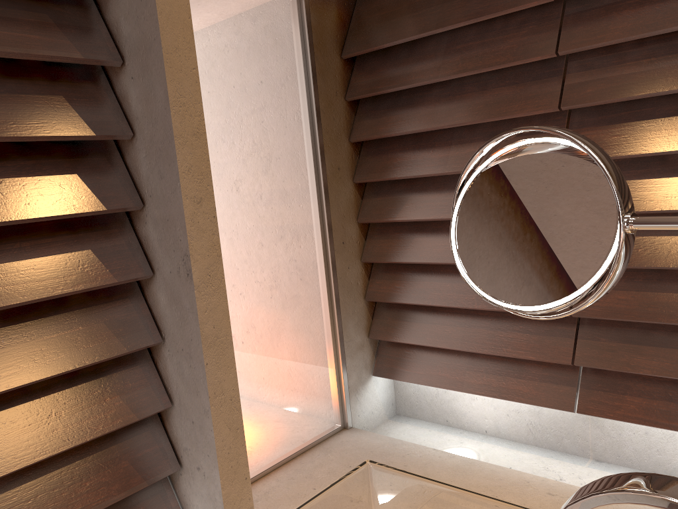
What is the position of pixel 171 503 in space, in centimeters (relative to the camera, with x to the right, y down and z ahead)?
(-49, 73, 172)

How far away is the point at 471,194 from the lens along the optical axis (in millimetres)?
607

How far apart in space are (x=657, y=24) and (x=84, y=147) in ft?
5.81

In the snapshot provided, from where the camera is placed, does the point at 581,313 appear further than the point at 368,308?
No

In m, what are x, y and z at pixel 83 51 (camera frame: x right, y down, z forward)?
(-0.64, -0.51, 1.48)

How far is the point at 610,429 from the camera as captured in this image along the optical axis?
2335 millimetres

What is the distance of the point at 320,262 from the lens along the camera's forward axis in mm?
2651

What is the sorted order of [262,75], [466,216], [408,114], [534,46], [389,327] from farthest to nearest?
1. [389,327]
2. [408,114]
3. [262,75]
4. [534,46]
5. [466,216]

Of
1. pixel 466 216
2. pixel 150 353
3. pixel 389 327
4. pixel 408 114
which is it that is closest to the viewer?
pixel 466 216

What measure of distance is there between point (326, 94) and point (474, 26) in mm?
688

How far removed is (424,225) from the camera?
2.64 metres

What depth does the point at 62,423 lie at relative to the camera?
1.46 m

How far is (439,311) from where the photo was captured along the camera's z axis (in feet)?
8.71

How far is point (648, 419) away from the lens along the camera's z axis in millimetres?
2073

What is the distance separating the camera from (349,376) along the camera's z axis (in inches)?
109

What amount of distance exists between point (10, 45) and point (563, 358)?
2036mm

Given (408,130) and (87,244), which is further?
(408,130)

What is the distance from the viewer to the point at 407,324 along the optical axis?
8.99ft

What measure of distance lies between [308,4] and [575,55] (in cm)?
113

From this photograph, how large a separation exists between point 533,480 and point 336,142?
1611 millimetres

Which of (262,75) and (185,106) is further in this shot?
(262,75)

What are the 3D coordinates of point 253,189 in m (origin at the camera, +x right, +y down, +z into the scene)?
(-0.34, -0.26, 2.35)

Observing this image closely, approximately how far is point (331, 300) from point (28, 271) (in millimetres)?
1484
